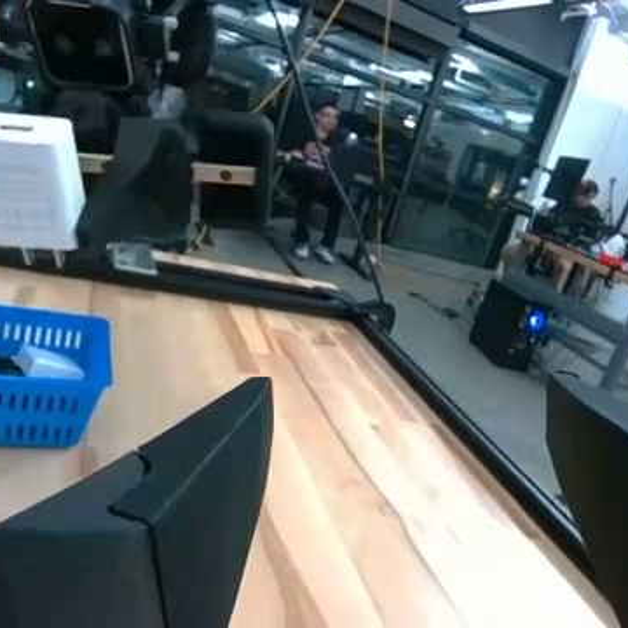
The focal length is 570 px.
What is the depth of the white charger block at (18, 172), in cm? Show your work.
Real size ≈ 5.0 cm
Edges: (18, 114), (18, 246)
Size in the image = 246 − 114 = 132 px
Depth = focal length × real size ÷ size in the image = 570 × 5.0 ÷ 132 = 21.6 cm
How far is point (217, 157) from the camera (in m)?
0.29
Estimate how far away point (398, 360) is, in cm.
71.8
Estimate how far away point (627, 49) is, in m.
4.71
